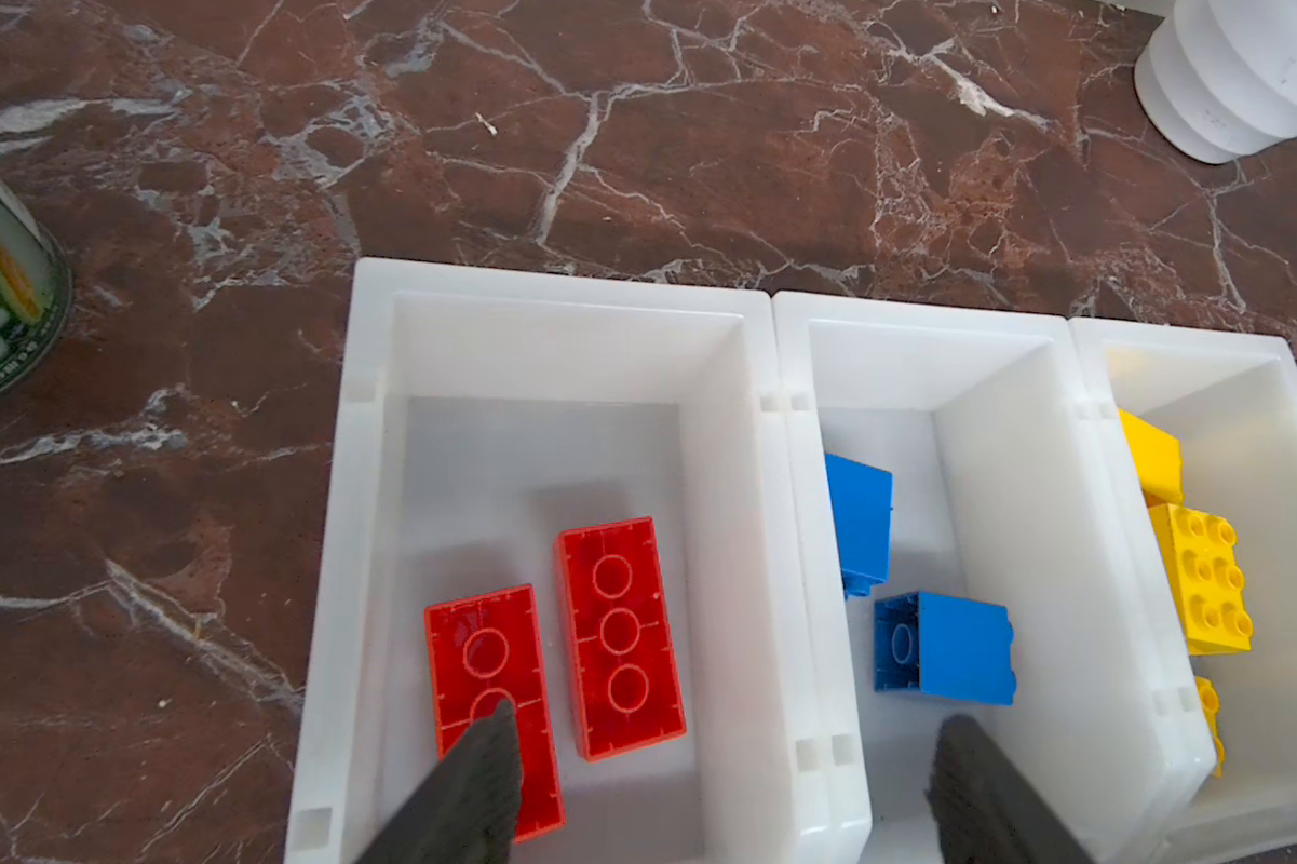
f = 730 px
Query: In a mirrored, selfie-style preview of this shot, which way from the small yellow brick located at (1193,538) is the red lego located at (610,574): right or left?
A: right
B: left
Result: A
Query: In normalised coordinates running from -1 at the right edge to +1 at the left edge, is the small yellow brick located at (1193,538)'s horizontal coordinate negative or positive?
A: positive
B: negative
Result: B
